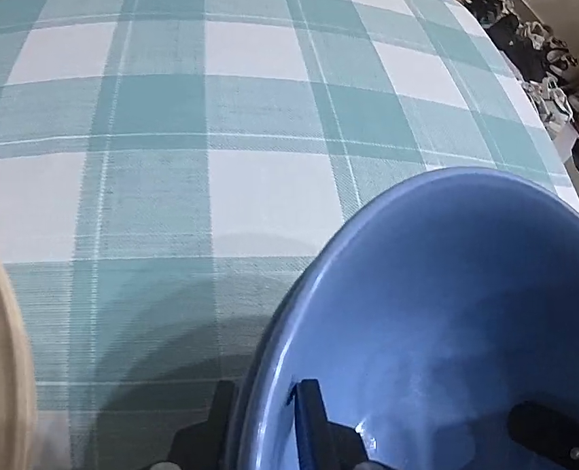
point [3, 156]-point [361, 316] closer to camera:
point [361, 316]
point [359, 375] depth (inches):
5.8
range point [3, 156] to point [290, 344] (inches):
9.1
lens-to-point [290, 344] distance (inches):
3.3
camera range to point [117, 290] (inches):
7.6
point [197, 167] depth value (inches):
9.4
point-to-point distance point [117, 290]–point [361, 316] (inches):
4.8
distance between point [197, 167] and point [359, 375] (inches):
6.0
